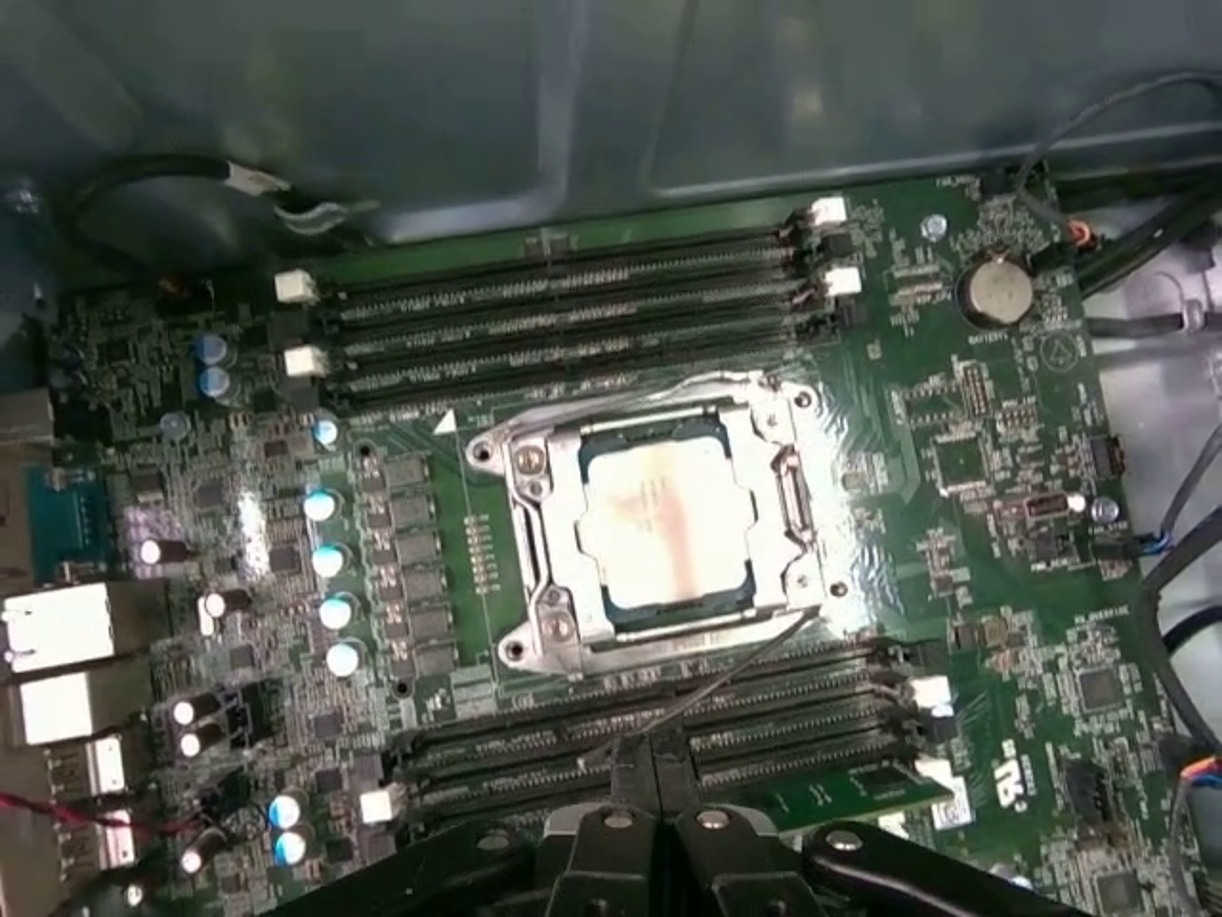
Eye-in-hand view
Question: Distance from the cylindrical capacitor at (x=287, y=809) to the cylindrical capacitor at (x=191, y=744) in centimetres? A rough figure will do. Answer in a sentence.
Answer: The estimated distance from the cylindrical capacitor at (x=287, y=809) to the cylindrical capacitor at (x=191, y=744) is 3 cm.

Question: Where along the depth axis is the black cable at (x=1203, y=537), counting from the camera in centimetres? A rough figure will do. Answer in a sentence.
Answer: The black cable at (x=1203, y=537) has a depth from the camera of 20 cm.

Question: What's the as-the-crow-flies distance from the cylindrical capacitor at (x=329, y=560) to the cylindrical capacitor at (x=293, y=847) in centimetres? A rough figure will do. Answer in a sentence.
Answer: The vector from the cylindrical capacitor at (x=329, y=560) to the cylindrical capacitor at (x=293, y=847) has a length of 7 cm.

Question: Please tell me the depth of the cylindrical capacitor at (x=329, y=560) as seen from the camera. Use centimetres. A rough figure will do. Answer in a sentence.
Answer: The z-distance from the camera to the cylindrical capacitor at (x=329, y=560) is 20 cm.

